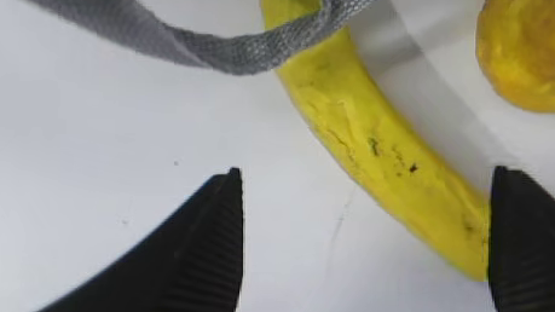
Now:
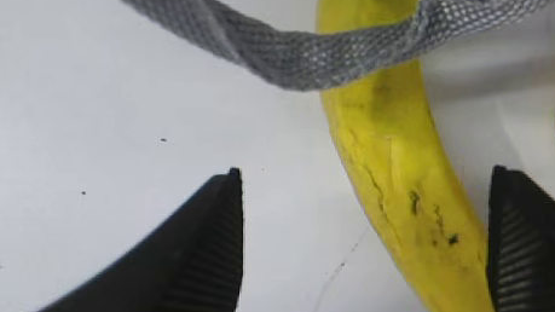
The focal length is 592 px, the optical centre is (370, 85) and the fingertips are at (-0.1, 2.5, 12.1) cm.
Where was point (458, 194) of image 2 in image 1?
[408, 131]
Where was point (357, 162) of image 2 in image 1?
[322, 128]
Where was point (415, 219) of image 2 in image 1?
[378, 159]
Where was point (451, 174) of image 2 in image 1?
[400, 118]
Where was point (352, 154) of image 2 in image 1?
[316, 122]
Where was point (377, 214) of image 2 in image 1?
[350, 164]
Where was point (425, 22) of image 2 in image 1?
[329, 5]
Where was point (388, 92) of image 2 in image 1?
[328, 67]
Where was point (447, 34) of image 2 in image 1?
[350, 10]
